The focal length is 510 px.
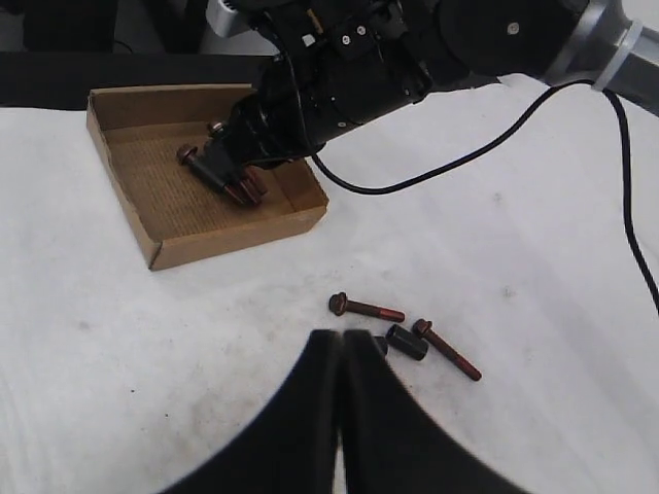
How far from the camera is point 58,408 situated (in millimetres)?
306

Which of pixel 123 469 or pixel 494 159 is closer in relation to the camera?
pixel 123 469

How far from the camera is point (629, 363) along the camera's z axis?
568 mm

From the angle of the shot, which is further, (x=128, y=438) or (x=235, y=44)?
(x=235, y=44)

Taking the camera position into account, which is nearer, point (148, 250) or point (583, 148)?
point (148, 250)

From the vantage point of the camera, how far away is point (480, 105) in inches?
30.83

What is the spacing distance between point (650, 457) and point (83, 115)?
61.5 centimetres

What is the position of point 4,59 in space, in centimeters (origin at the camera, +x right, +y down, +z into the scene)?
(-27.9, -14.2, 43.9)

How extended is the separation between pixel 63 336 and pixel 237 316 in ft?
0.387

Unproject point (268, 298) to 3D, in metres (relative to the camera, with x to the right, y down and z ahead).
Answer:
(-0.051, 0.061, 0.415)

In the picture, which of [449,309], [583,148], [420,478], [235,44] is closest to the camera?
[420,478]

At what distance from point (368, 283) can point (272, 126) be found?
18.5 centimetres

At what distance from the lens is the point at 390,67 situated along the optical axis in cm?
31.8

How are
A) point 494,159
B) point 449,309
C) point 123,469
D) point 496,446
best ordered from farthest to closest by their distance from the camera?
1. point 494,159
2. point 449,309
3. point 496,446
4. point 123,469

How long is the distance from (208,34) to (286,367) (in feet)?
4.459

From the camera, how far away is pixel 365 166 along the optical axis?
0.571m

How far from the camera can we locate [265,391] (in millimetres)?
368

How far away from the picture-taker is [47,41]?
36.16 inches

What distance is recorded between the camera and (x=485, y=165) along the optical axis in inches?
26.99

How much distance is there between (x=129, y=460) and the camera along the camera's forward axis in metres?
0.307

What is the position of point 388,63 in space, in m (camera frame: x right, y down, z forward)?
(0.036, -0.101, 0.317)

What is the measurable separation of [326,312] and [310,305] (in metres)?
0.016

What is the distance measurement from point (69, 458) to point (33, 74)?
32.0 cm
